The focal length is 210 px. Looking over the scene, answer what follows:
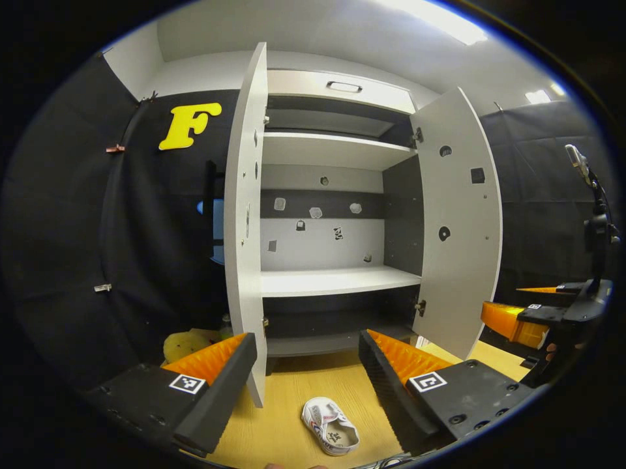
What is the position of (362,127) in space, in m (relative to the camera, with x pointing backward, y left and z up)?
(-0.725, -0.207, 0.492)

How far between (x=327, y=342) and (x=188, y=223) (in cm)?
70.9

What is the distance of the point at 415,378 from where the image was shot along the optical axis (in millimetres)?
69

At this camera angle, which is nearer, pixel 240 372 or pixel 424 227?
pixel 240 372

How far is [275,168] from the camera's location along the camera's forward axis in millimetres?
754

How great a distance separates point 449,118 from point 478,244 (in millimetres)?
366

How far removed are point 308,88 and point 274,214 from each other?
0.524m

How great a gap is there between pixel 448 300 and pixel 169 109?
1.481 metres

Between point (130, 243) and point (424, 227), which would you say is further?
point (130, 243)

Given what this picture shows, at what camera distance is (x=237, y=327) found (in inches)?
8.48

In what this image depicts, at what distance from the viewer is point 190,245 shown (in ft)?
2.403

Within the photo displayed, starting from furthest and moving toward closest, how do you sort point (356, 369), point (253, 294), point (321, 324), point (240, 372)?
point (321, 324) → point (356, 369) → point (253, 294) → point (240, 372)

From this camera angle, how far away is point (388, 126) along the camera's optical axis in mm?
691

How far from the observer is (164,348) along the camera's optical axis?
1.254ft

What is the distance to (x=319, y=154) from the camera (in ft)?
2.185

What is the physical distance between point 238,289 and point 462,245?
47.1 centimetres

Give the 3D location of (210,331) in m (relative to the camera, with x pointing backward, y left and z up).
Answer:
(-0.719, 0.430, -0.473)

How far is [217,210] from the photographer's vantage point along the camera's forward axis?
753mm

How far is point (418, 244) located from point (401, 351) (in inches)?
21.52

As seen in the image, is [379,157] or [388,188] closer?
[379,157]

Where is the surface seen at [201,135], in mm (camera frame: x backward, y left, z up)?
(-749, 504, 515)

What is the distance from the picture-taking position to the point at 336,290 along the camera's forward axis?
0.488m

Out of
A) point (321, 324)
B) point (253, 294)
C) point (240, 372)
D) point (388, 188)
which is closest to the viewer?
point (240, 372)
